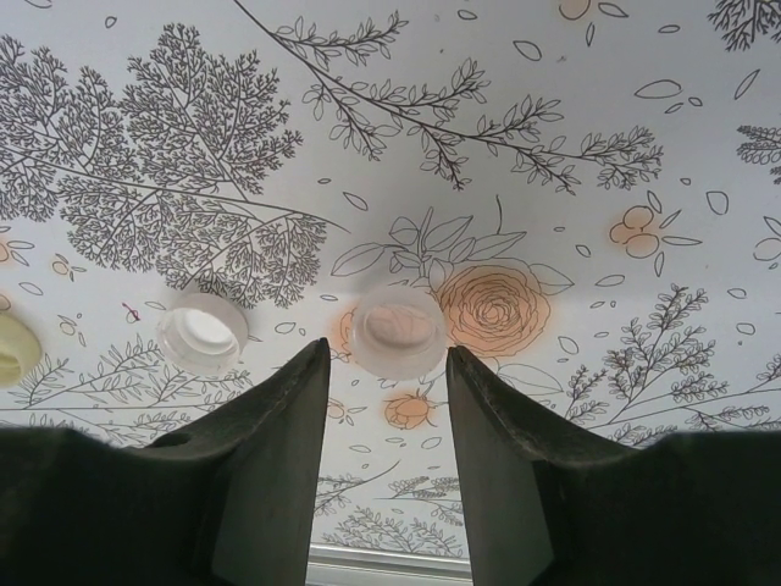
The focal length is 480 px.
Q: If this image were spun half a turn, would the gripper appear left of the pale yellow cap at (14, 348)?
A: yes
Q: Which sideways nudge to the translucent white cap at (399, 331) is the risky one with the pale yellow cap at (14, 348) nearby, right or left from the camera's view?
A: left
